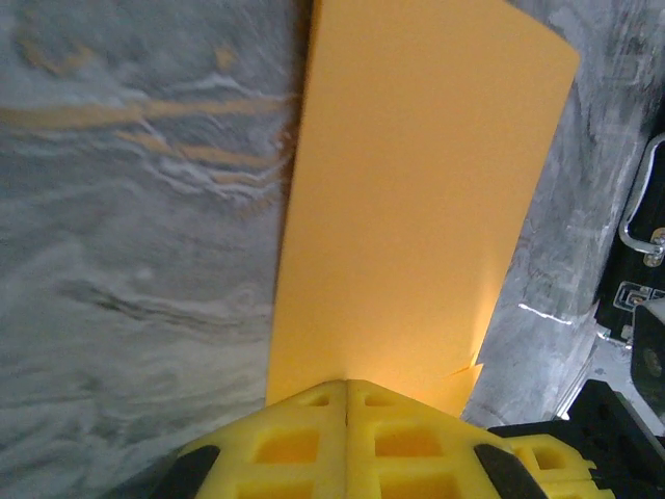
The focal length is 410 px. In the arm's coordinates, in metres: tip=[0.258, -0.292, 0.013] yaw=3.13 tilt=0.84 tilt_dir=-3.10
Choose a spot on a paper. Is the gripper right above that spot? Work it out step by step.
Paper: at (434, 99)
Where the gripper would land: (337, 399)
Gap right in the image ≈ 0.028 m
Gap up in the image ≈ 0.064 m
Image right, in the arm's axes = (cos(yaw), sin(yaw)) = (cos(3.13), sin(3.13)) = (-1.000, 0.012)
Image up, in the arm's axes = (-sin(yaw), cos(yaw)) = (-0.012, -1.000)
Move = gap right · image right + gap up · image up = 0.028 · (-1.000, 0.012) + 0.064 · (-0.012, -1.000) = (-0.029, -0.064) m
Goal = tip + move = (0.258, -0.292) + (-0.029, -0.064) = (0.229, -0.356) m
Distance to move = √((-0.029)² + (-0.064)²) = 0.070 m
Lined up (within 0.02 m)? 0.070 ≥ 0.02, so no
